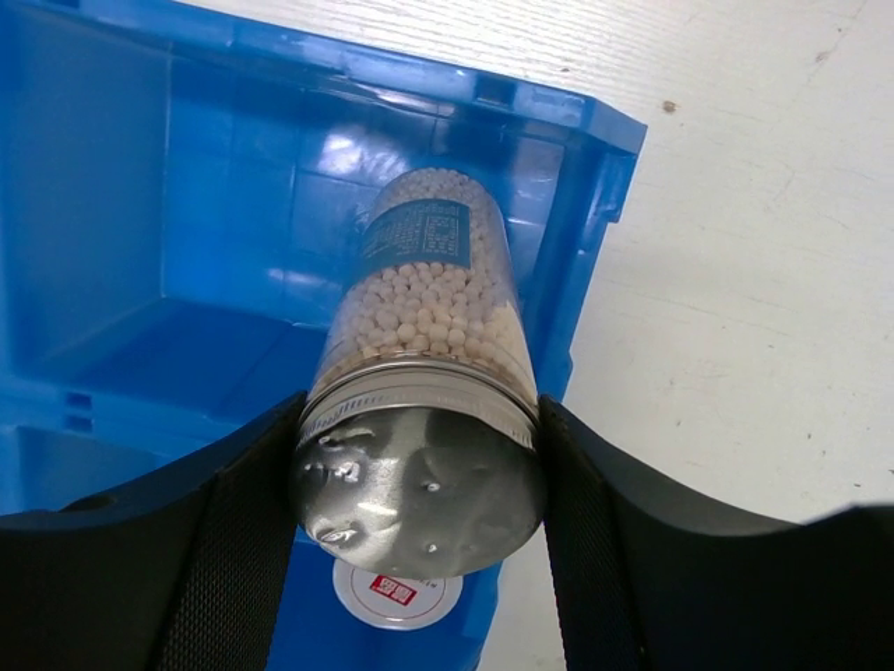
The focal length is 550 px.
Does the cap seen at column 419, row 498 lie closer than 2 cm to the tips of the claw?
no
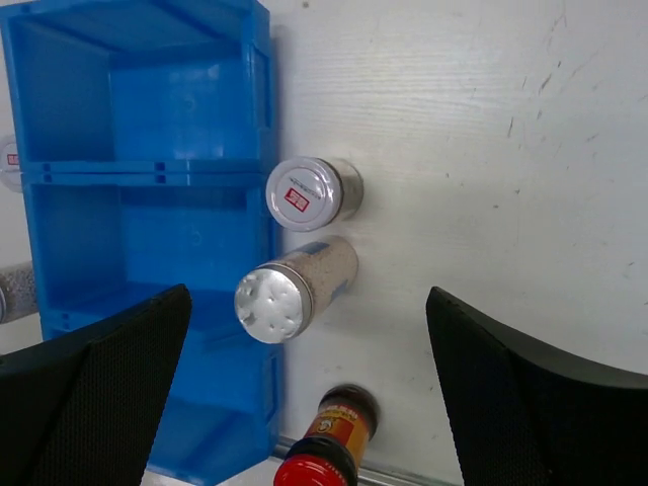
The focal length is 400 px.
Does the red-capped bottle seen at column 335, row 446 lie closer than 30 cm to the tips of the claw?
yes
